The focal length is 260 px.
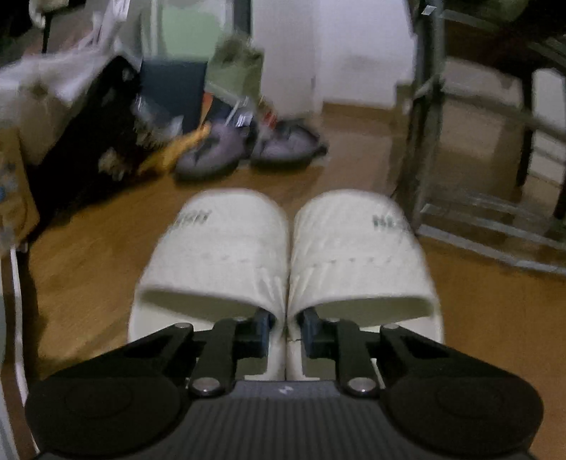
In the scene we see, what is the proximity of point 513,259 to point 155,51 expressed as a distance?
3.709ft

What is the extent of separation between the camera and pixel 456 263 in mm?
282

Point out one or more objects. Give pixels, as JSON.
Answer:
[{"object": "metal shoe rack", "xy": [478, 212]}]

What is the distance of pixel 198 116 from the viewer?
0.660 metres

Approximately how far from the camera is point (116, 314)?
7.80 inches

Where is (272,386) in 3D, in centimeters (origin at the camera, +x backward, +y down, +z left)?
(-5.6, 3.7, 0.3)

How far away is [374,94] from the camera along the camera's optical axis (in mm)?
1600

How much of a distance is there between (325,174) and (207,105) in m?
0.399

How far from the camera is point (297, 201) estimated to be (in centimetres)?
43.0

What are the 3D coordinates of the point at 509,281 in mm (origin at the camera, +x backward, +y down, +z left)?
(-247, 59, -291)

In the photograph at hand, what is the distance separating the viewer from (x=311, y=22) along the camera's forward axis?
1.467m

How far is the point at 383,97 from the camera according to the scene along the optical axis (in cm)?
157.3

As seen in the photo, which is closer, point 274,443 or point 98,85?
point 274,443

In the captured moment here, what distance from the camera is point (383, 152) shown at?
86.9cm

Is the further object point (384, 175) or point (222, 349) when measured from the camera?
point (384, 175)

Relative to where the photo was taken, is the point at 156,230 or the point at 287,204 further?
the point at 287,204

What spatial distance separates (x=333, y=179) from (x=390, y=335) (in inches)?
19.38

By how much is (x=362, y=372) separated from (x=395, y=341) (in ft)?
0.071
